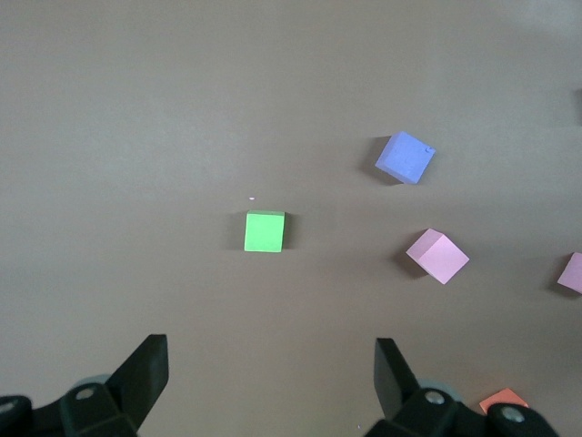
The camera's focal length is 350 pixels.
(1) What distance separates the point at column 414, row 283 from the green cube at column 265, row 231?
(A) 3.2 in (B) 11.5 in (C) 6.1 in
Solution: (B) 11.5 in
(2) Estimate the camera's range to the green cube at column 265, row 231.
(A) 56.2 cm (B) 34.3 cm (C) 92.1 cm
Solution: (A) 56.2 cm
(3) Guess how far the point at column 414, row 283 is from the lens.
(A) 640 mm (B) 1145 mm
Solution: (A) 640 mm
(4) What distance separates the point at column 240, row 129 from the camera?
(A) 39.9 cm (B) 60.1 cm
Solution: (B) 60.1 cm
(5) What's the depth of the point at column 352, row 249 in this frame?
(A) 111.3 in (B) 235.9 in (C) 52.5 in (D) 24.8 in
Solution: (D) 24.8 in
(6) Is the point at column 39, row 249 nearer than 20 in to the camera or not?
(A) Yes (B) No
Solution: (B) No
